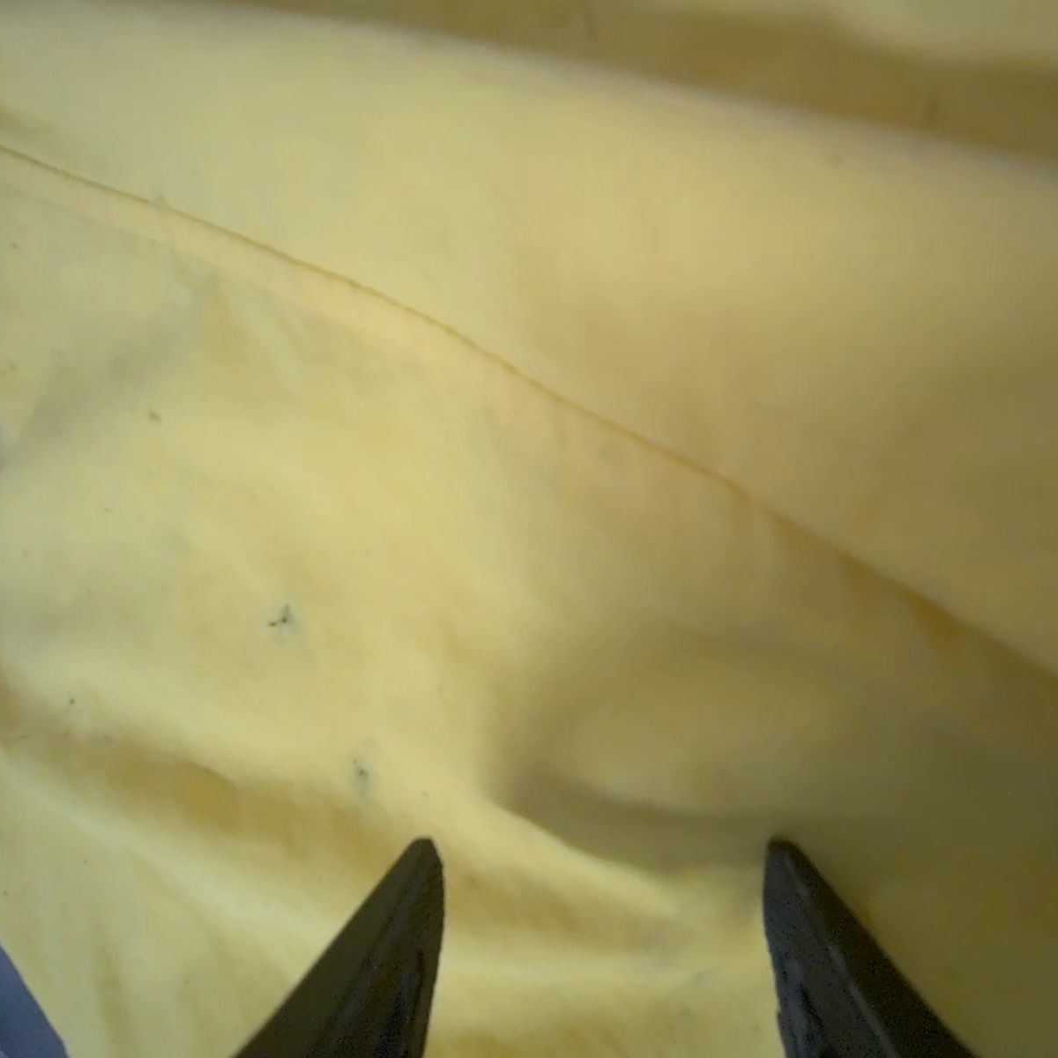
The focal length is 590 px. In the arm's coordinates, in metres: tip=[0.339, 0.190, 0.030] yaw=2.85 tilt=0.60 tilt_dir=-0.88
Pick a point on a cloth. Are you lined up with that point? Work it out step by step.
Cloth: pixel (637, 435)
Spot straight below the gripper: (621, 843)
Error right in the image ≈ 0.003 m
Error up in the image ≈ 0.064 m
Image right, in the arm's axes = (cos(yaw), sin(yaw)) = (cos(2.85), sin(2.85)) = (-0.958, 0.287)
Image up, in the arm's axes = (-sin(yaw), cos(yaw)) = (-0.287, -0.958)
Move = error right × image right + error up × image up = 0.003 × (-0.958, 0.287) + 0.064 × (-0.287, -0.958) = (-0.021, -0.060) m
Target = tip + move = (0.339, 0.190) + (-0.021, -0.060) = (0.318, 0.130) m
Distance to move = √((-0.021)² + (-0.060)²) = 0.064 m
Lined up (within 0.02 m)? 0.064 ≥ 0.02, so no
